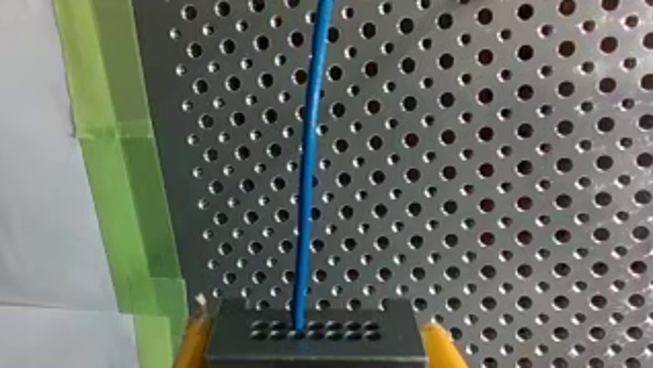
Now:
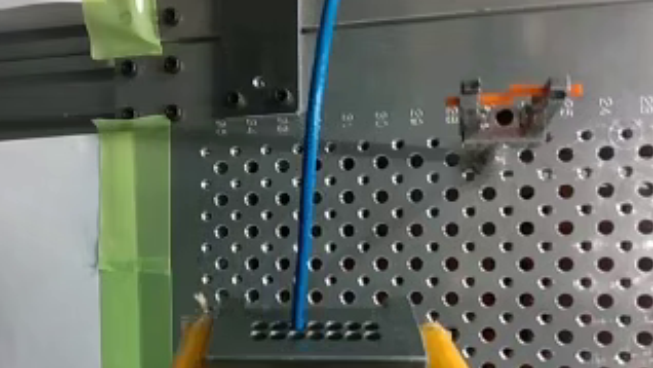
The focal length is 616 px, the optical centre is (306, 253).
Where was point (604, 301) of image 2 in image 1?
[605, 124]
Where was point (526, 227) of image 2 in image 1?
[524, 51]
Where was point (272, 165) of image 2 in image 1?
[245, 4]
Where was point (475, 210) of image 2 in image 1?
[470, 38]
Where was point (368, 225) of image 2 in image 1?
[356, 64]
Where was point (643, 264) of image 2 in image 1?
[647, 81]
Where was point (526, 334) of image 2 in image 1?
[524, 165]
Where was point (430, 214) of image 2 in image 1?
[421, 46]
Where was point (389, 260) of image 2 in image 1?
[380, 101]
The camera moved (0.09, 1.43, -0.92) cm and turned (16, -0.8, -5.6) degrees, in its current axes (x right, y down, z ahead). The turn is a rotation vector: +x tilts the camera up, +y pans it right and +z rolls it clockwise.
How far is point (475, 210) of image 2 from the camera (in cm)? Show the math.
Match in image 1: (470, 38)
Lens distortion: small
Corrected for the turn = (470, 38) rotated by (-16, 0.8, 5.6) degrees = (482, 234)
Parallax in y = 234 - 210 = 24 px
Pixels from centre = 234 - 253 = -19 px
Depth = (focal length × move down - pixels from centre × move ahead) / parallax = (616 × 1.43 - (-19) × (-0.92)) / 24 = (880.88 - 17.48) / 24 = 863.4 / 24 = 36.0 cm
